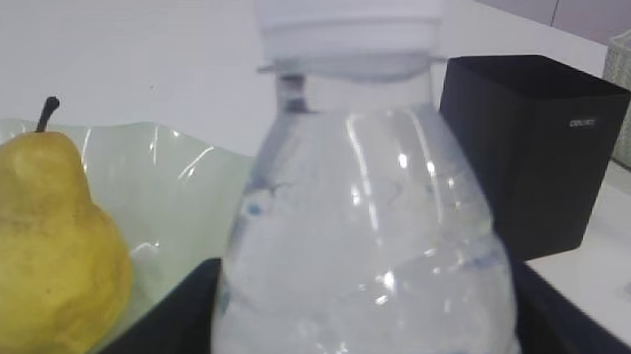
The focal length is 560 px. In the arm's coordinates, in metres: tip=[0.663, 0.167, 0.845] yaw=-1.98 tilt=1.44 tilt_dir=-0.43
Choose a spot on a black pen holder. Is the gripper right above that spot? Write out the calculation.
Black pen holder: at (534, 151)
Going straight down, the gripper lands at: (361, 304)
Gap right in the picture: about 0.098 m
Gap up in the picture: about 0.170 m
Picture right, in the arm's axes = (cos(yaw), sin(yaw)) = (cos(-1.98), sin(-1.98)) = (-0.398, -0.917)
Picture up, in the arm's axes = (-sin(yaw), cos(yaw)) = (0.917, -0.398)
Move = gap right * picture right + gap up * picture up = 0.098 * (-0.398, -0.917) + 0.170 * (0.917, -0.398) = (0.117, -0.158) m
Goal = tip + move = (0.663, 0.167) + (0.117, -0.158) = (0.780, 0.009) m
Distance to move = sqrt(0.117^2 + (-0.158)^2) = 0.197 m
Lined up (within 0.02 m)? 0.197 >= 0.02, so no
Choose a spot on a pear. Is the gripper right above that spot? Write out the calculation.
Pear: at (48, 255)
Going straight down, the gripper lands at: (361, 304)
Gap right in the picture: about -0.103 m
Gap up in the picture: about 0.070 m
Picture right, in the arm's axes = (cos(yaw), sin(yaw)) = (cos(-1.98), sin(-1.98)) = (-0.398, -0.917)
Picture up, in the arm's axes = (-sin(yaw), cos(yaw)) = (0.917, -0.398)
Move = gap right * picture right + gap up * picture up = -0.103 * (-0.398, -0.917) + 0.070 * (0.917, -0.398) = (0.105, 0.067) m
Goal = tip + move = (0.663, 0.167) + (0.105, 0.067) = (0.768, 0.234) m
Distance to move = sqrt(0.105^2 + 0.067^2) = 0.125 m
Lined up (within 0.02 m)? 0.125 >= 0.02, so no
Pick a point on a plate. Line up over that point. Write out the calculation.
Plate: at (168, 165)
Going straight down, the gripper lands at: (361, 304)
Gap right in the picture: about -0.091 m
Gap up in the picture: about 0.173 m
Picture right, in the arm's axes = (cos(yaw), sin(yaw)) = (cos(-1.98), sin(-1.98)) = (-0.398, -0.917)
Picture up, in the arm's axes = (-sin(yaw), cos(yaw)) = (0.917, -0.398)
Move = gap right * picture right + gap up * picture up = -0.091 * (-0.398, -0.917) + 0.173 * (0.917, -0.398) = (0.195, 0.015) m
Goal = tip + move = (0.663, 0.167) + (0.195, 0.015) = (0.858, 0.182) m
Distance to move = sqrt(0.195^2 + 0.015^2) = 0.196 m
Lined up before moving (within 0.02 m)? 0.196 >= 0.02, so no
